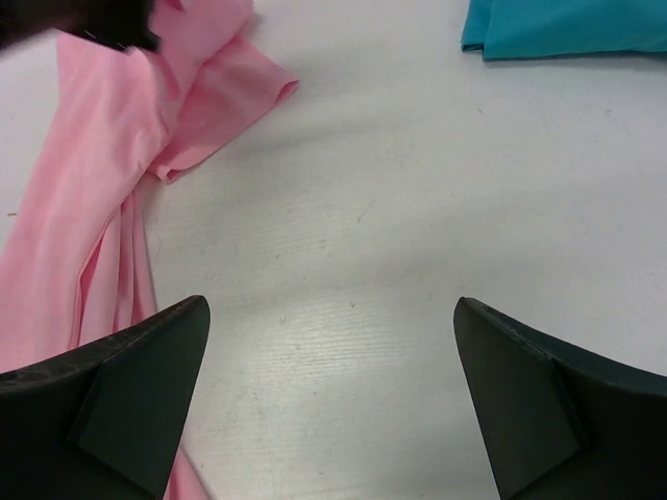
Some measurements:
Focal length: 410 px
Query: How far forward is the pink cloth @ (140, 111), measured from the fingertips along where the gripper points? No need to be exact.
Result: 0.27 meters
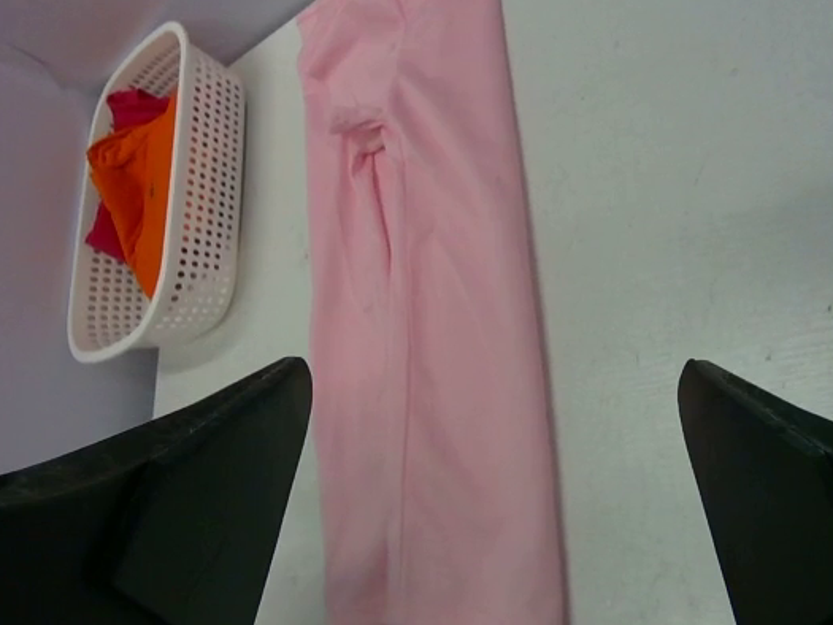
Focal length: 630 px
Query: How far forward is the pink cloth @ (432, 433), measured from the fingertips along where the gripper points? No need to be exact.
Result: 0.12 meters
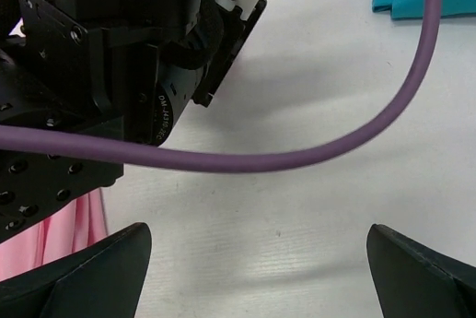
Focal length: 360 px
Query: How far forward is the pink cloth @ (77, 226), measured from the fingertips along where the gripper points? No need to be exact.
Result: 0.10 meters
